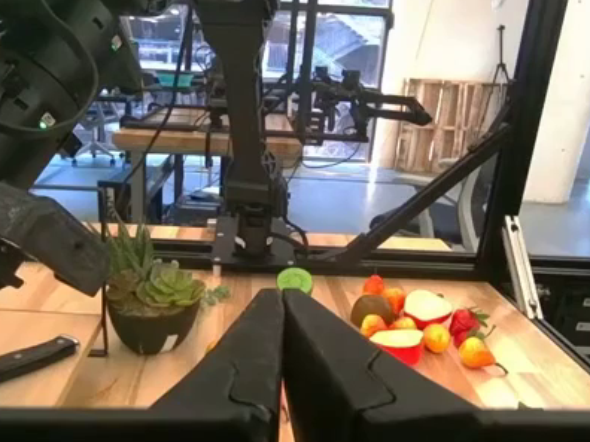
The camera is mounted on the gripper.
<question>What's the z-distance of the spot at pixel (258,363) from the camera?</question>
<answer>Depth: 0.068 meters.</answer>
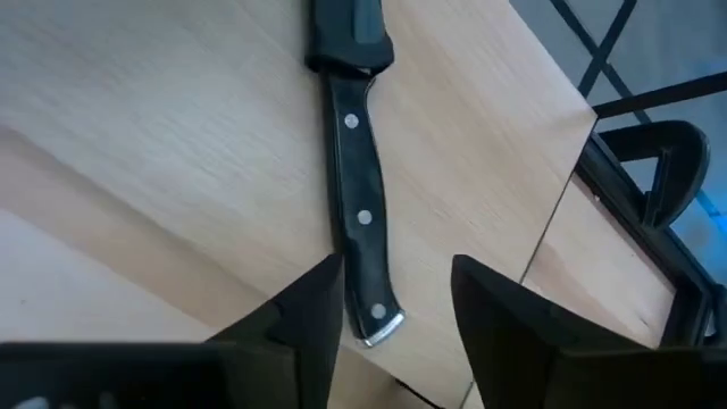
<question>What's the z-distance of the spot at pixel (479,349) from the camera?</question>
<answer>Depth: 0.085 meters.</answer>
